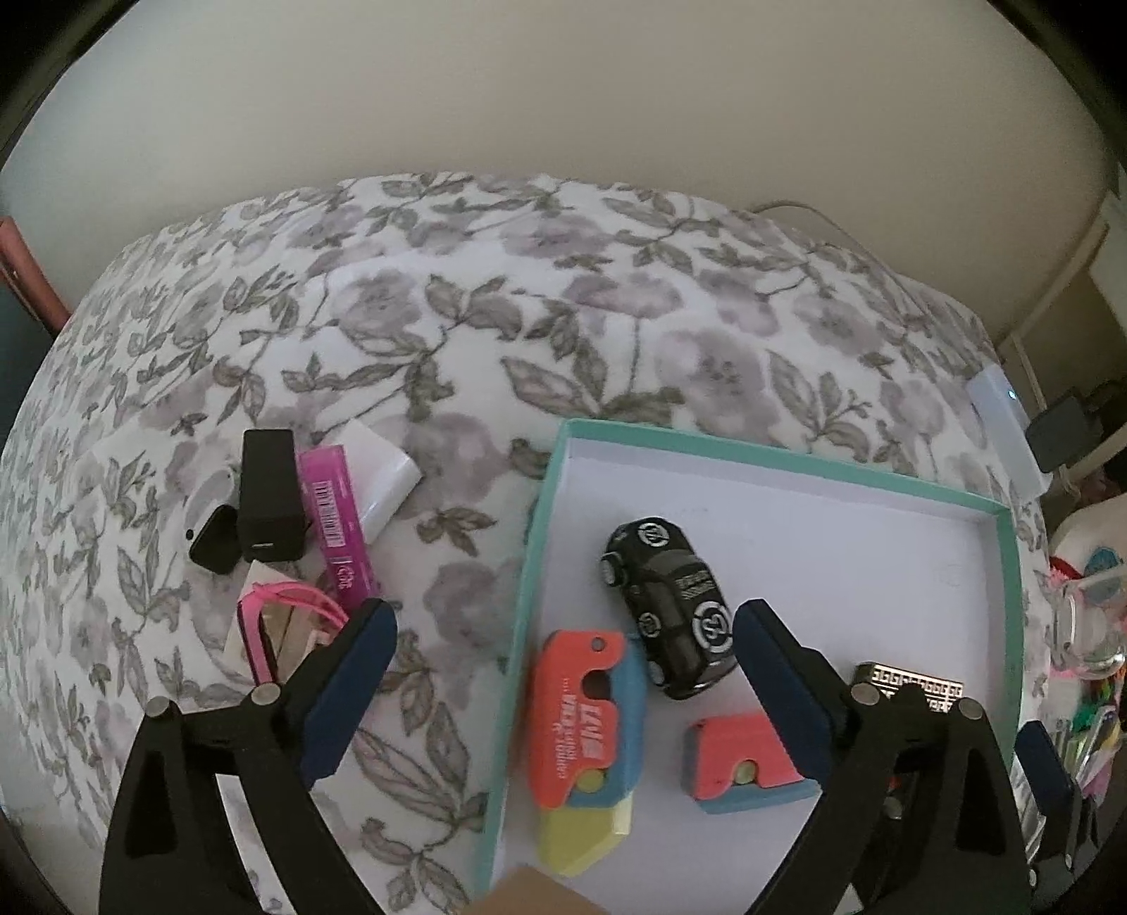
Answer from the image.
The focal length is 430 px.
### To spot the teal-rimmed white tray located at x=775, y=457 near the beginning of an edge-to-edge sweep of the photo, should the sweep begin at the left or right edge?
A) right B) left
A)

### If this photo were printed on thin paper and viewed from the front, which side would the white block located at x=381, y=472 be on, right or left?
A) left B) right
A)

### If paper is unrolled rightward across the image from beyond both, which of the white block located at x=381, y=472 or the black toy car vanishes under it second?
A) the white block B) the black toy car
B)

